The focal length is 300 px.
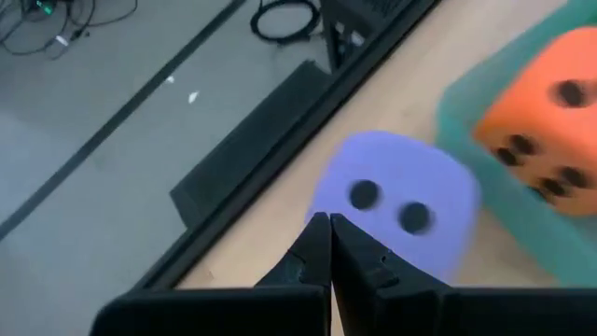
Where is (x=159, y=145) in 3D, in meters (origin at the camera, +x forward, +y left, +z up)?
(1.233, 0.577, 0.108)

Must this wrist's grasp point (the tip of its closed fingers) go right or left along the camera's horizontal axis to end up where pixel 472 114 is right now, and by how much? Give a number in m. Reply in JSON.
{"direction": "right", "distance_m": 0.097}

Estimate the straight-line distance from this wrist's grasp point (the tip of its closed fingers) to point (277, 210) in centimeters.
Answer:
14.3

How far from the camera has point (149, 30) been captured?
1509 mm

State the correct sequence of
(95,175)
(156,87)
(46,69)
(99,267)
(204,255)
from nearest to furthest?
1. (204,255)
2. (99,267)
3. (95,175)
4. (156,87)
5. (46,69)

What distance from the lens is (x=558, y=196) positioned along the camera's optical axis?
0.181m

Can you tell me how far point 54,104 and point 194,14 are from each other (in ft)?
2.665

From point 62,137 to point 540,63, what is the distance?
1739 millimetres

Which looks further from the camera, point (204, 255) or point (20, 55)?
point (20, 55)

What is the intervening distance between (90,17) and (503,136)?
208.3 cm

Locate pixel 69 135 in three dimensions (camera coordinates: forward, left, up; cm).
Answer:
(137.9, 106.6, 16.5)

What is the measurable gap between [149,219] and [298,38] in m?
0.939

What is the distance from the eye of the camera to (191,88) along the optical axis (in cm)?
130.6

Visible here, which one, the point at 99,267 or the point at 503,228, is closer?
the point at 503,228

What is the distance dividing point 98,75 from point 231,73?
728 mm

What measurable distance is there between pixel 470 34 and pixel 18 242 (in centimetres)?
166.1

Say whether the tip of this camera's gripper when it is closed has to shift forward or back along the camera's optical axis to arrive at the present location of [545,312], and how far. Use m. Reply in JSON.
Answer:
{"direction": "back", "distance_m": 0.074}

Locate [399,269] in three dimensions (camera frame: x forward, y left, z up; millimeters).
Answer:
(66, -22, -21)

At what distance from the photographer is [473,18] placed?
0.274 meters

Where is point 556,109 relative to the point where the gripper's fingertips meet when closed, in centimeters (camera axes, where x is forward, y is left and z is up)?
(4.3, -12.0, 5.1)

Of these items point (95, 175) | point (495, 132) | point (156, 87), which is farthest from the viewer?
point (156, 87)

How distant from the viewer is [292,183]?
0.254 meters

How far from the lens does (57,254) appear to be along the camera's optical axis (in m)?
1.156

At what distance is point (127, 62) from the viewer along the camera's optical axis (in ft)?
4.811

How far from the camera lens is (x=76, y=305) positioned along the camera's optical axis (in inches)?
42.25

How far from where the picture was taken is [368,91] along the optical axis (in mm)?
269
